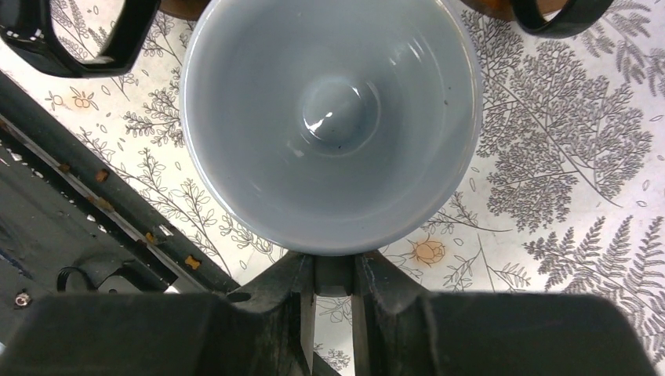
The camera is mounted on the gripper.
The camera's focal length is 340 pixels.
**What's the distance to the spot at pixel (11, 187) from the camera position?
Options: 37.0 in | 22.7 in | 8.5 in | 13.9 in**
8.5 in

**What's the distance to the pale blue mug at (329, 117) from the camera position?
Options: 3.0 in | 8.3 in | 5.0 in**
5.0 in

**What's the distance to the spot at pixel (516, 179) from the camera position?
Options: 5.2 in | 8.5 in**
8.5 in

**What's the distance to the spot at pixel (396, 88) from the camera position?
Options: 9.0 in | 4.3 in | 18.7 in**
4.3 in

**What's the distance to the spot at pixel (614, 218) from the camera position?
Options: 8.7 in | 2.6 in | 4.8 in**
8.7 in

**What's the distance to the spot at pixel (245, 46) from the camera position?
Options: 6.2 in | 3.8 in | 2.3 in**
3.8 in

